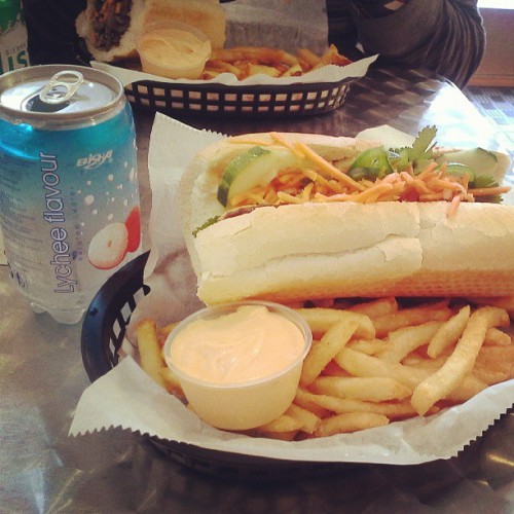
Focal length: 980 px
Going straight from the shredded carrot on sandwich at 363,188 to the white parchment paper liner at 252,80 covers 23.0 centimetres.
In the depth comparison of the black plastic basket at 106,359 and the pile of french fries at 268,62, the closer one is the black plastic basket.
The plastic sauce cup at 241,392 appears at a camera distance of 40.4 centimetres.
In this image, the depth of the spot at pixel 370,388 is roughly 42.5 centimetres.
The camera depth at the white parchment paper liner at 252,80 is 69.8 centimetres.
